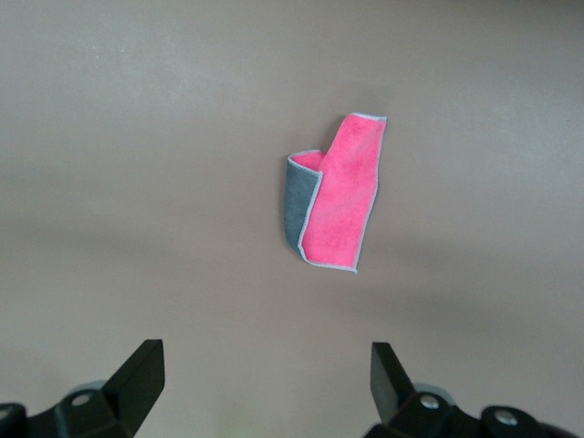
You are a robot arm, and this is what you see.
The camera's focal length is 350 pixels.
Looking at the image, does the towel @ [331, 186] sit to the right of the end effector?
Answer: yes
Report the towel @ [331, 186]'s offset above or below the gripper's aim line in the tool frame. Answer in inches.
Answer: Move the gripper 2.7 in up.
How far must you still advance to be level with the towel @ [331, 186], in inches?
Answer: The towel @ [331, 186] is 13.9 in ahead.
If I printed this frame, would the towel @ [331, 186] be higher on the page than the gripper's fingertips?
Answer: Yes.
